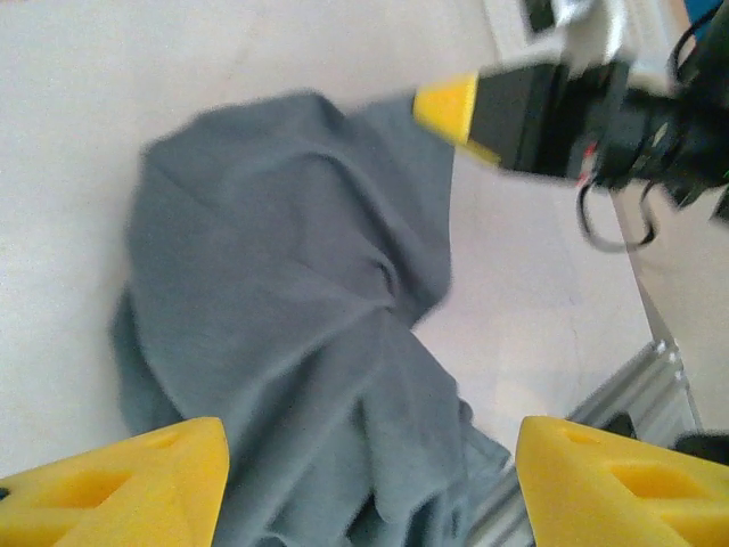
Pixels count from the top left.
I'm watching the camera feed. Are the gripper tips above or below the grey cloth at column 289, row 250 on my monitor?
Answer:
below
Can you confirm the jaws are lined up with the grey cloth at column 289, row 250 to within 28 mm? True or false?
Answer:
false
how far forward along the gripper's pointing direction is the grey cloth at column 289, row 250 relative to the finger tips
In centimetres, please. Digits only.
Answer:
12.7
